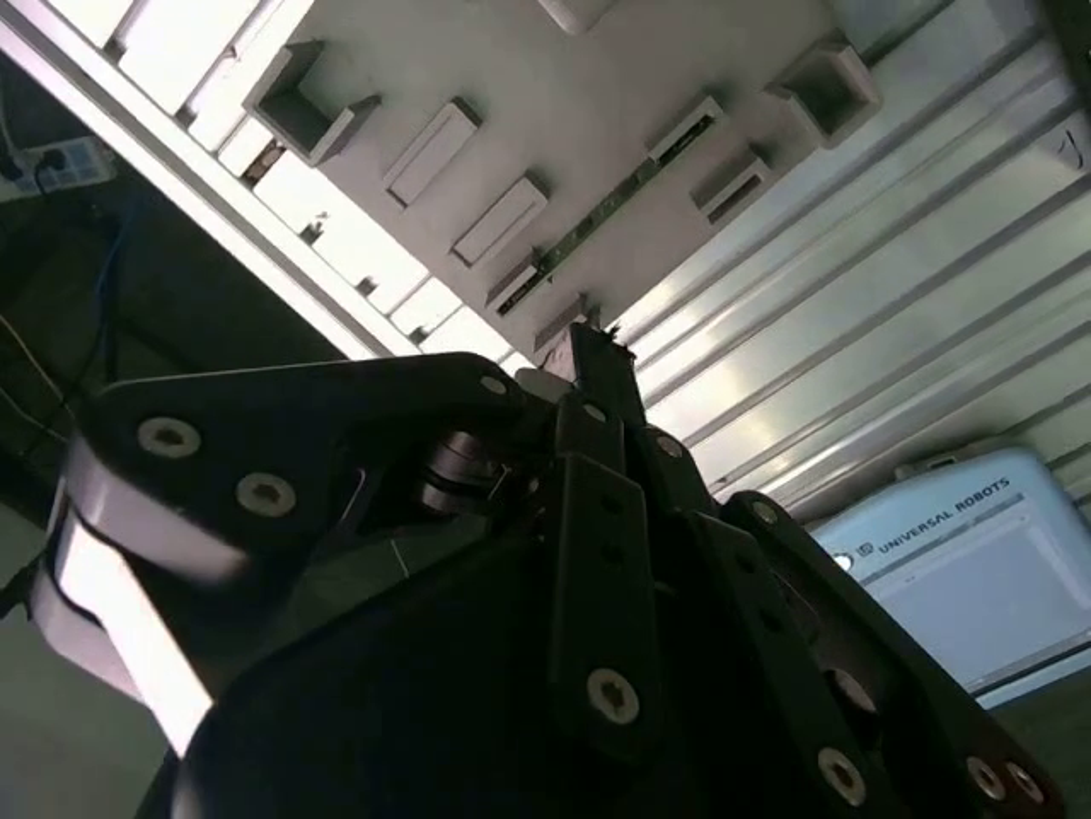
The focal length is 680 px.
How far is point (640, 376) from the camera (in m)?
0.398
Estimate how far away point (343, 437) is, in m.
0.088
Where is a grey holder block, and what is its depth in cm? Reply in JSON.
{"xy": [831, 94], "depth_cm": 29.3}
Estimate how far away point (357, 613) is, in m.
0.068
